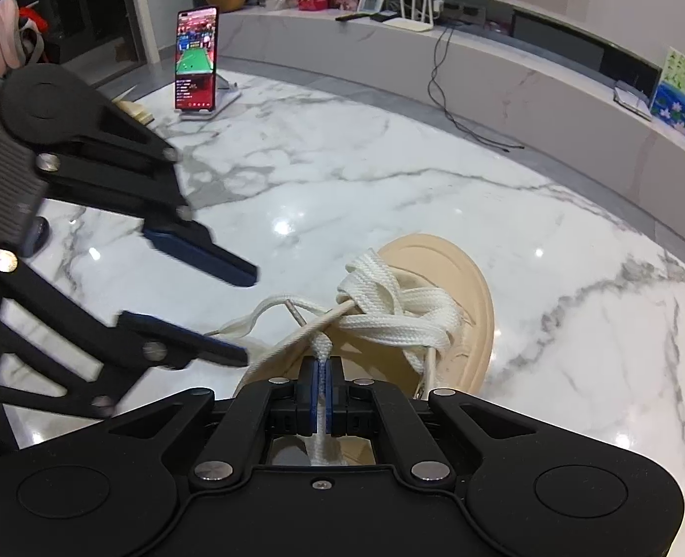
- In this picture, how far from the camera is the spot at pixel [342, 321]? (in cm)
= 15.9
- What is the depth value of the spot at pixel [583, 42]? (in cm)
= 105.0
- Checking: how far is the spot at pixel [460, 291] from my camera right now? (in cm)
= 21.5
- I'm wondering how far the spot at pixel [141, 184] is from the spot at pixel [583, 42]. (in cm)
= 170.6
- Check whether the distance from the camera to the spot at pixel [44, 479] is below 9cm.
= yep
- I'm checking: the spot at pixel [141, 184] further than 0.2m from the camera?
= nope
